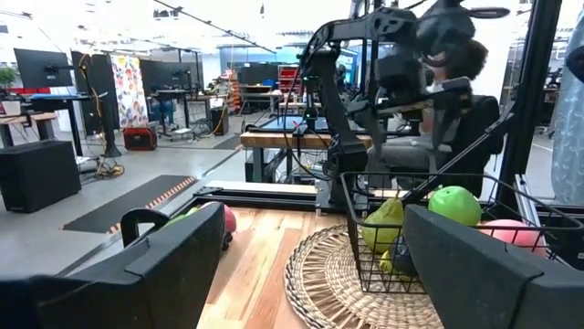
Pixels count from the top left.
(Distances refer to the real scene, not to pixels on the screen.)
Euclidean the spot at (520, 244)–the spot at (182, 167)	3.94 m
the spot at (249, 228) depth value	0.63 m
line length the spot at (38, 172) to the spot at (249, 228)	3.01 m
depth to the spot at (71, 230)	2.32 m
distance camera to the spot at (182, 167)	3.90 m
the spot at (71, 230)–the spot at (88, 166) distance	1.53 m
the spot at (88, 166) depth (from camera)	3.56 m
